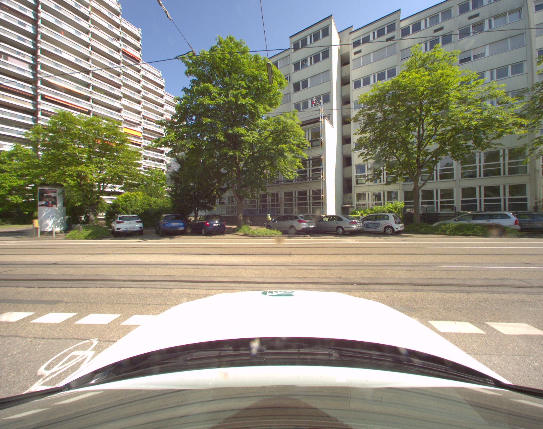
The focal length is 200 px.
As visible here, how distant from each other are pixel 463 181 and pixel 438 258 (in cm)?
2372

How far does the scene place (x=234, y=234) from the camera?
1487cm

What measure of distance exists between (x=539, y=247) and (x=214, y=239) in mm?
14493

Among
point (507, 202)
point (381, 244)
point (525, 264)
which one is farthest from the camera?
point (507, 202)

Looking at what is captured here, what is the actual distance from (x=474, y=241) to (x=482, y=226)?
13.5 feet

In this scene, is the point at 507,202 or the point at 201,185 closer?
the point at 201,185

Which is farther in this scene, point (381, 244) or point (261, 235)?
point (261, 235)

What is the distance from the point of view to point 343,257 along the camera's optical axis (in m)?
6.40

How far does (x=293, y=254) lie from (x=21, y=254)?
11.2 meters

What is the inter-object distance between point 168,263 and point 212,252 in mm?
2071

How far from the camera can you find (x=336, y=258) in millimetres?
6301

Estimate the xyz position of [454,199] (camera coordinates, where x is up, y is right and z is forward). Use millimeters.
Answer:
(1531, 20525, 23332)

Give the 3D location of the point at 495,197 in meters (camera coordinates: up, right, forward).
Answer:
(1.62, 23.35, 21.50)

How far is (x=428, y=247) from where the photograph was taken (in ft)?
26.5

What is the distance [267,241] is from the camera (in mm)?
11102

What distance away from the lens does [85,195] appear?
59.2 ft

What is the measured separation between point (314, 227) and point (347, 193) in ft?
54.1

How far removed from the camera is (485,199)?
21.9 m

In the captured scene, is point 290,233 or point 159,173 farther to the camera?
point 159,173

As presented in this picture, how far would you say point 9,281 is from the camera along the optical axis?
4693 mm

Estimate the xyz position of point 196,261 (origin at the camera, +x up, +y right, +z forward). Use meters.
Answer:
(-1.48, -2.45, 6.35)

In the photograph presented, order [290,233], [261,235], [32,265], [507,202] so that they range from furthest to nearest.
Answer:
1. [507,202]
2. [290,233]
3. [261,235]
4. [32,265]

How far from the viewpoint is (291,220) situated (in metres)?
14.4
